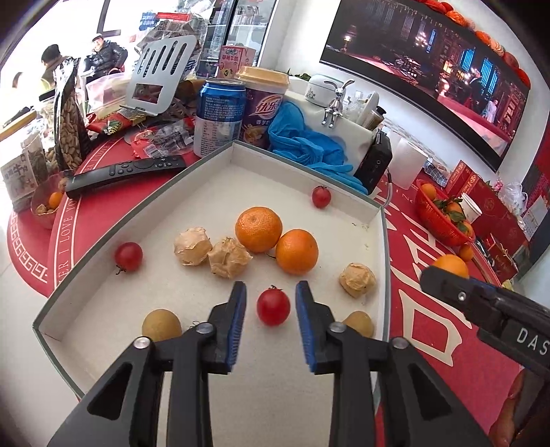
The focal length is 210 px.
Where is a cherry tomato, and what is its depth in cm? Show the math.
Pixel: (273, 306)
Opposite edges: (261, 292), (284, 322)
Size in pixels = √((284 − 261)² + (322 − 292)²) = 38 px
Real size ≈ 2.3 cm
Depth = focal length × real size / size in pixels = 210 × 2.3 / 38 = 12.7 cm
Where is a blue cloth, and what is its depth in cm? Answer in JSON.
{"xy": [305, 147], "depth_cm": 27.1}
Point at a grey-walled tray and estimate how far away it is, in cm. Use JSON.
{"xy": [144, 213], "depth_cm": 14.9}
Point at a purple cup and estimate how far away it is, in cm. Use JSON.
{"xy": [263, 106], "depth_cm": 25.3}
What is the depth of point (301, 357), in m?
0.13
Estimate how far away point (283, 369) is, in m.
0.12
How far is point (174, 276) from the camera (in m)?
0.14
